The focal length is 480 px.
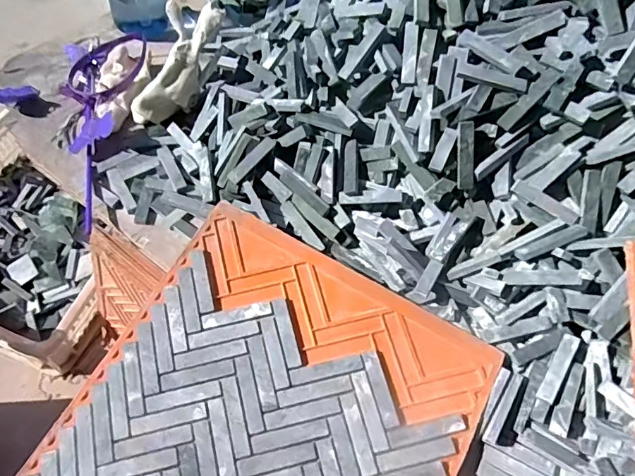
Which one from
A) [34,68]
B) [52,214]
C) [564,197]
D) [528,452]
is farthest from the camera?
[52,214]

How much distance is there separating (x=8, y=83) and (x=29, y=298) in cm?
44.9

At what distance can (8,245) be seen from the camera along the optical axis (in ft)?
2.830

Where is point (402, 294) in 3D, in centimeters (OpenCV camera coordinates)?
(8.1, 5.5, 48.5)

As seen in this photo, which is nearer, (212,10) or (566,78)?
(566,78)

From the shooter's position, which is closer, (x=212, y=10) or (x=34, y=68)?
(x=212, y=10)

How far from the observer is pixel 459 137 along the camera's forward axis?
0.466 meters

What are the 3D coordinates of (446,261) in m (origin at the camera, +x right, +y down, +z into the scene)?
(0.122, 0.022, 0.477)

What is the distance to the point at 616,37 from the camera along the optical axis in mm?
447

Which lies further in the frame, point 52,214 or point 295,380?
point 52,214

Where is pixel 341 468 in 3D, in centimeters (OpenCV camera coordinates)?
(1.8, 18.4, 39.5)

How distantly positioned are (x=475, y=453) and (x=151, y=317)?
30.3cm

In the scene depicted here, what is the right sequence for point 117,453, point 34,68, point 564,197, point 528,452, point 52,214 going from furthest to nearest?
point 52,214 → point 34,68 → point 564,197 → point 528,452 → point 117,453

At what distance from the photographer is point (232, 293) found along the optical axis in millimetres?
456

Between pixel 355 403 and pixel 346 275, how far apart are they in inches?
4.58

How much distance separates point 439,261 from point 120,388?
31.1 cm

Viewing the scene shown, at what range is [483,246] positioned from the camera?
486 millimetres

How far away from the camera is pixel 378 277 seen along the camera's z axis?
496mm

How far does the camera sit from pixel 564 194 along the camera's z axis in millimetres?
487

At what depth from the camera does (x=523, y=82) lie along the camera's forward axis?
450 mm

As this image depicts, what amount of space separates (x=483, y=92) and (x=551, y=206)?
12.3 centimetres

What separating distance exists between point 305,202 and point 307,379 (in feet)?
0.591

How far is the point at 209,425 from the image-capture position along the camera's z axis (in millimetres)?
402
